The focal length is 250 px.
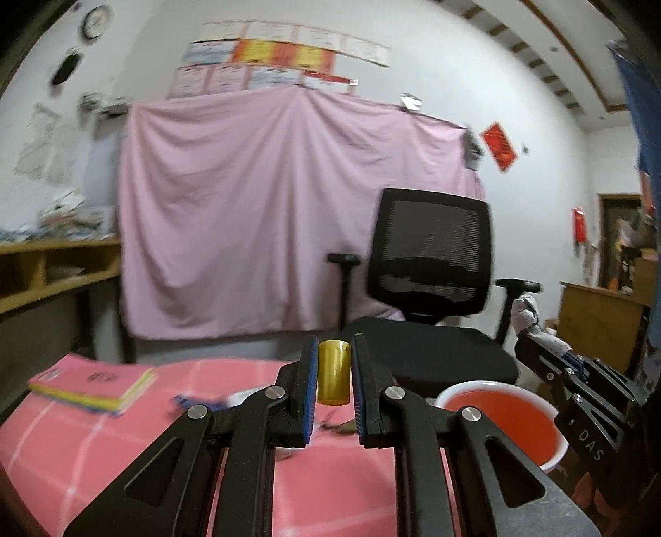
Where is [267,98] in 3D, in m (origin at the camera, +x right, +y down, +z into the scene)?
(-0.301, -0.845, 0.946)

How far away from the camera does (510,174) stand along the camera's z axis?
4.649 feet

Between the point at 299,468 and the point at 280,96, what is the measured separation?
51.77 inches

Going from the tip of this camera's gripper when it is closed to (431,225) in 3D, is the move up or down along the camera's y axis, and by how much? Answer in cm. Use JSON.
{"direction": "up", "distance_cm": 23.6}

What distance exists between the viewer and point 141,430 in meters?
0.187

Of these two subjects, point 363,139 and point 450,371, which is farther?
point 363,139

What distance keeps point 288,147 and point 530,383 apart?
205.0cm

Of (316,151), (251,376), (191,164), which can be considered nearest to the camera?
(251,376)

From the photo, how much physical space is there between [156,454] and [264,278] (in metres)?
1.040

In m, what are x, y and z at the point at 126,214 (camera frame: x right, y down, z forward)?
(-0.885, -0.277, 0.801)

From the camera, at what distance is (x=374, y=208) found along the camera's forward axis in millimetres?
1159

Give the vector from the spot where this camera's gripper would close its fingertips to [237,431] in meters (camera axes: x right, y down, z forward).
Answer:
(-0.025, 0.006, -0.075)

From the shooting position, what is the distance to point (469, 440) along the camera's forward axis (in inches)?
1.99

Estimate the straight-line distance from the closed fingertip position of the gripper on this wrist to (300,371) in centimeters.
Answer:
4.4

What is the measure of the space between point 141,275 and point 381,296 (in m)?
1.013

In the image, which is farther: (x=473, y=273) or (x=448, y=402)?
(x=473, y=273)

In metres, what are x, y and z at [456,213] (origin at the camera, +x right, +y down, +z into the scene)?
(0.477, -0.249, 0.867)

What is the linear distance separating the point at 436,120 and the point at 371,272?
3.512 ft

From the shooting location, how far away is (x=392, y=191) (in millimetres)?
941

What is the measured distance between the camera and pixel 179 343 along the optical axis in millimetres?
1009

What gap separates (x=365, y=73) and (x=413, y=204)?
86.9 cm

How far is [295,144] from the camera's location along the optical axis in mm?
1011

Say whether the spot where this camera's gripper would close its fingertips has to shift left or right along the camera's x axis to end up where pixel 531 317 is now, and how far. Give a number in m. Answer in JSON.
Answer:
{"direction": "right", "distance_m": 0.146}

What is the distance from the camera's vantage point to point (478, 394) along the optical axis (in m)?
0.431

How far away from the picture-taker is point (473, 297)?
82.4cm

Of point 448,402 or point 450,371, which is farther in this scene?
point 450,371

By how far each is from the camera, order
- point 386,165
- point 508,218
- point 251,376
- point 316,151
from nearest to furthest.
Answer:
point 251,376
point 316,151
point 386,165
point 508,218
